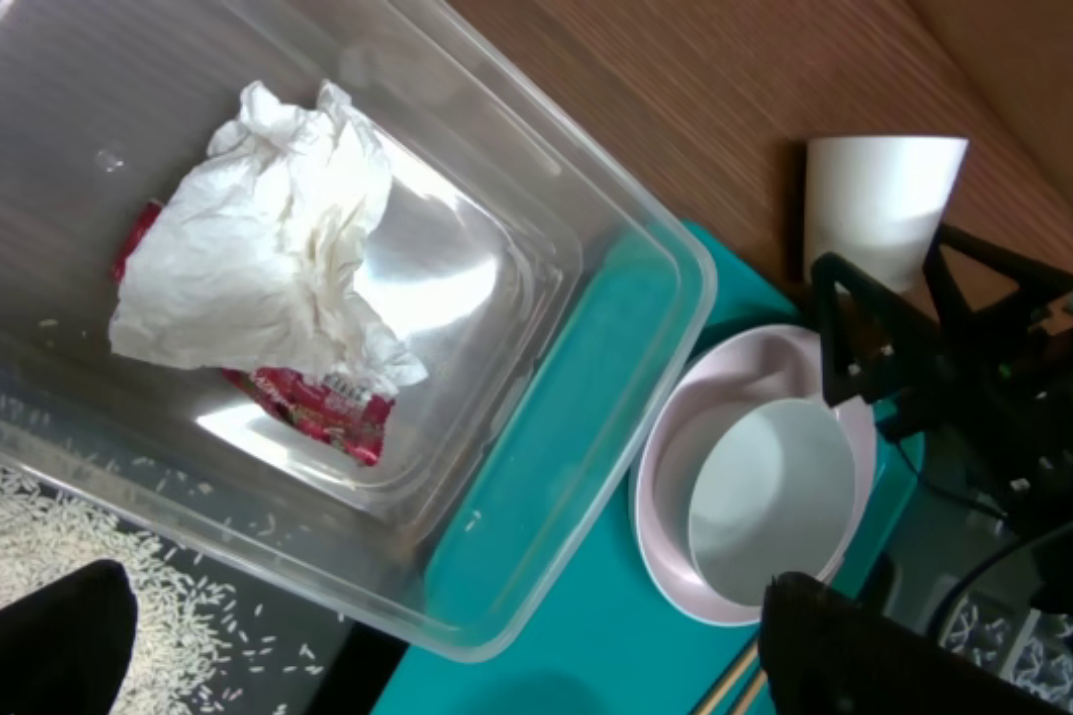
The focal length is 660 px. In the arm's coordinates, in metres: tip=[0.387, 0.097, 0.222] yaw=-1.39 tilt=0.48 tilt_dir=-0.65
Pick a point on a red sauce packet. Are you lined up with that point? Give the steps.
Red sauce packet: at (330, 411)
Going straight down, the gripper lands at: (284, 385)
Offset right in the picture ≈ 0.019 m
Offset up in the picture ≈ -0.013 m
Picture right, in the arm's axes = (cos(yaw), sin(yaw)) = (cos(-1.39), sin(-1.39)) = (0.180, -0.984)
Picture up, in the arm's axes = (-sin(yaw), cos(yaw)) = (0.984, 0.180)
Move = offset right × picture right + offset up × picture up = 0.019 × (0.180, -0.984) + (-0.013) × (0.984, 0.180) = (-0.009, -0.021) m
New position = tip + move = (0.387, 0.097) + (-0.009, -0.021) = (0.378, 0.076) m
Length of the move = √((-0.009)² + (-0.021)²) = 0.023 m
Lined up (within 0.02 m)? 0.023 ≥ 0.02, so no
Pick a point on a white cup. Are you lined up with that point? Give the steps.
White cup: at (882, 178)
Going straight down, the gripper lands at: (284, 385)
Offset right in the picture ≈ 0.314 m
Offset up in the picture ≈ 0.098 m
Picture right, in the arm's axes = (cos(yaw), sin(yaw)) = (cos(-1.39), sin(-1.39)) = (0.180, -0.984)
Picture up, in the arm's axes = (-sin(yaw), cos(yaw)) = (0.984, 0.180)
Move = offset right × picture right + offset up × picture up = 0.314 × (0.180, -0.984) + 0.098 × (0.984, 0.180) = (0.153, -0.291) m
New position = tip + move = (0.387, 0.097) + (0.153, -0.291) = (0.540, -0.194) m
Length of the move = √(0.153² + (-0.291)²) = 0.329 m
Lined up (within 0.02 m)? 0.329 ≥ 0.02, so no
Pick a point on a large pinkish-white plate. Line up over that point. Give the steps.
Large pinkish-white plate: at (760, 366)
Going straight down, the gripper lands at: (284, 385)
Offset right in the picture ≈ 0.284 m
Offset up in the picture ≈ -0.008 m (measured parallel to the ground, though from here the point appears above the landing spot)
Picture right, in the arm's axes = (cos(yaw), sin(yaw)) = (cos(-1.39), sin(-1.39)) = (0.180, -0.984)
Picture up, in the arm's axes = (-sin(yaw), cos(yaw)) = (0.984, 0.180)
Move = offset right × picture right + offset up × picture up = 0.284 × (0.180, -0.984) + (-0.008) × (0.984, 0.180) = (0.043, -0.281) m
New position = tip + move = (0.387, 0.097) + (0.043, -0.281) = (0.430, -0.184) m
Length of the move = √(0.043² + (-0.281)²) = 0.284 m
Lined up before the move (within 0.02 m)? 0.284 ≥ 0.02, so no
